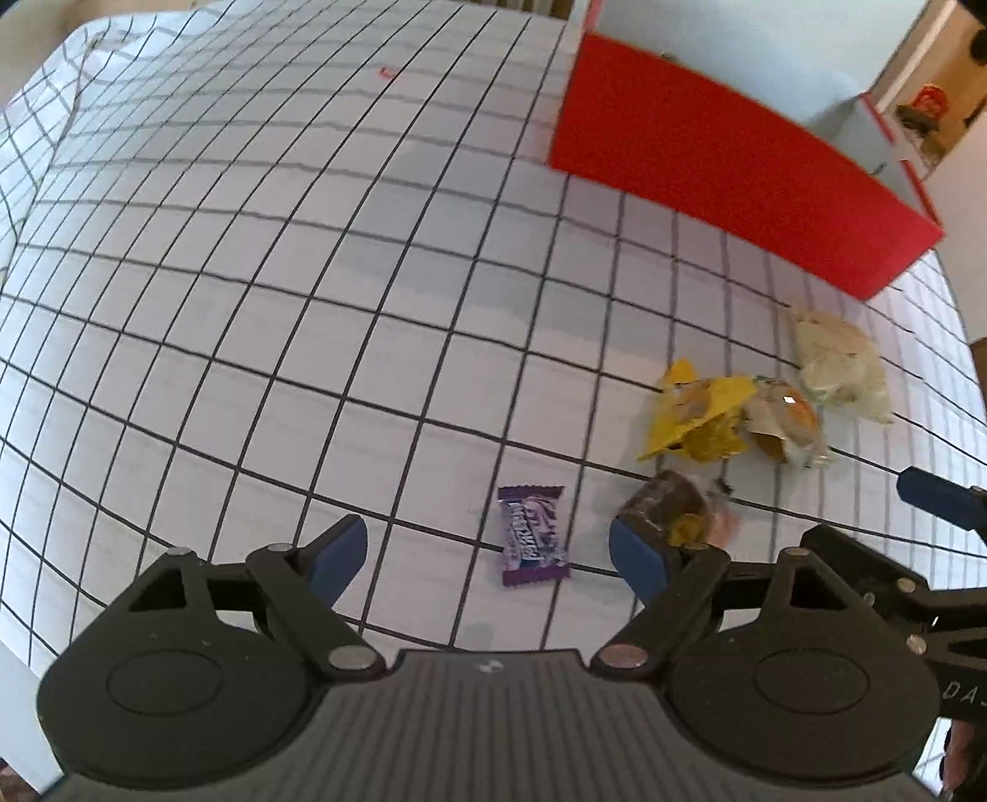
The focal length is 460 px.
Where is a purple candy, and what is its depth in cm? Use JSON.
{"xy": [533, 534], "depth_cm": 19.3}
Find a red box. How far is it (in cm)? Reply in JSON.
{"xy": [727, 161], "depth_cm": 21.6}
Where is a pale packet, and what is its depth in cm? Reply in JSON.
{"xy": [838, 358], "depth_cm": 21.1}
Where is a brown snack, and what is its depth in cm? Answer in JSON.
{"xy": [669, 508], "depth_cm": 17.8}
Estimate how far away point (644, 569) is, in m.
0.105
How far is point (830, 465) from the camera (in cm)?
22.4
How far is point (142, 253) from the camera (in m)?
0.220
